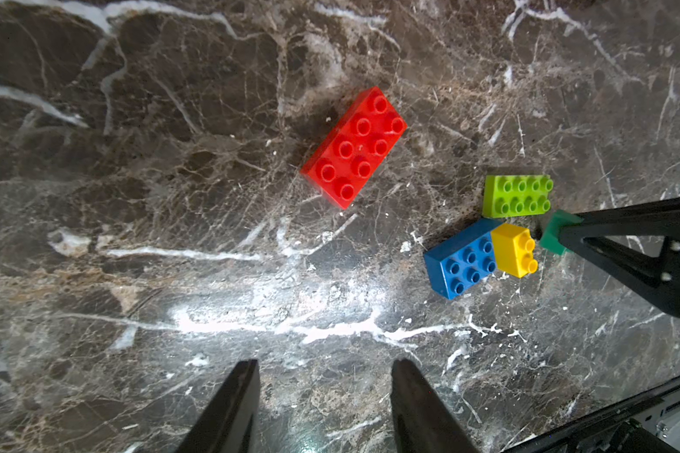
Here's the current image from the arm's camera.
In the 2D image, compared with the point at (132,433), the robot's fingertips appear higher.
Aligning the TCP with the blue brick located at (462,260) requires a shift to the right.
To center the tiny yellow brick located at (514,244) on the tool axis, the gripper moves 5 in right and 1 in down.
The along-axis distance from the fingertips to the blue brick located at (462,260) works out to 4 in.
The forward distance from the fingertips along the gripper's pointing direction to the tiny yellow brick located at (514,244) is 4 in.
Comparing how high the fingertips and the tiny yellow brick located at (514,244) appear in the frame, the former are lower.
